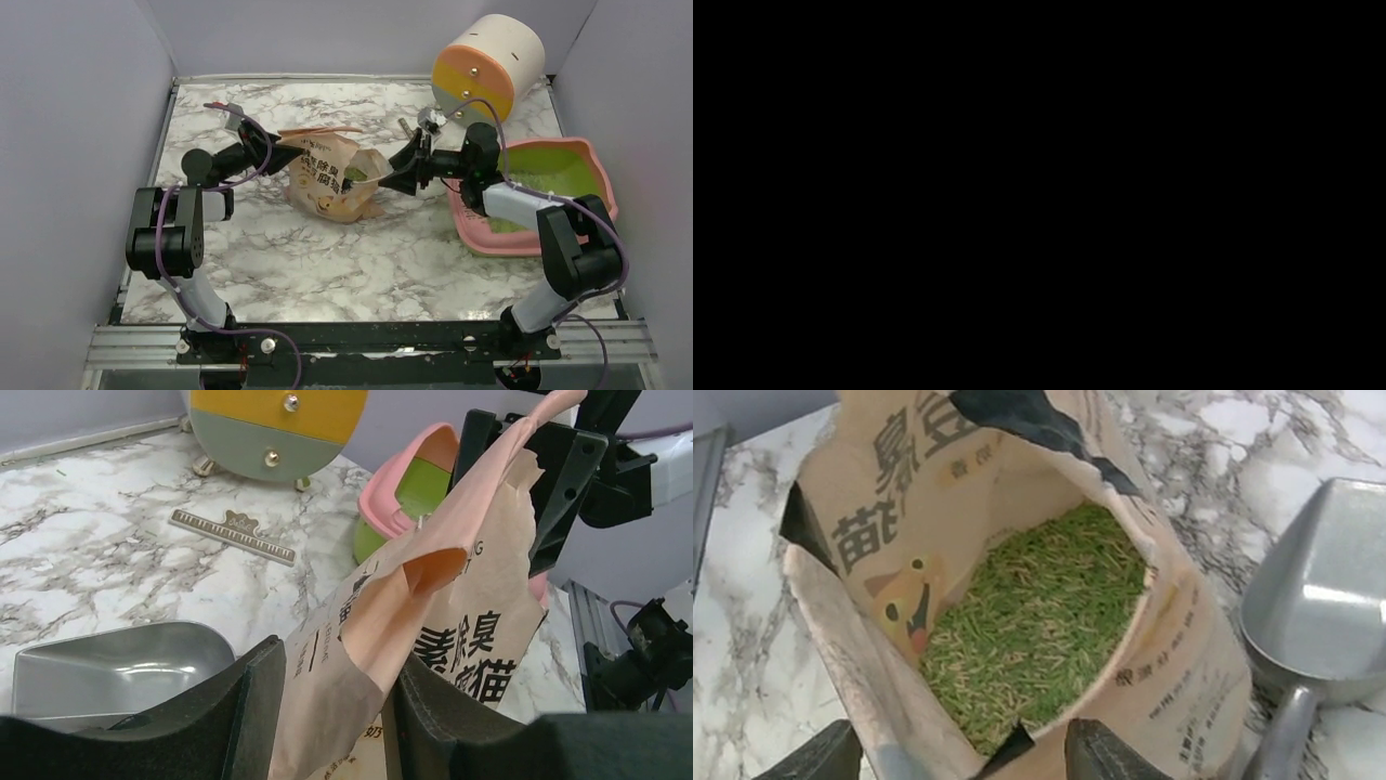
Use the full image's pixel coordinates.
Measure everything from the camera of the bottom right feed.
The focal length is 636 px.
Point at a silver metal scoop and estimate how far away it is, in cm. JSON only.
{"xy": [1335, 607], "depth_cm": 33.5}
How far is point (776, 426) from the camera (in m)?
0.720
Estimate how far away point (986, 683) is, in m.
0.282
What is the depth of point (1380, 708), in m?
0.298
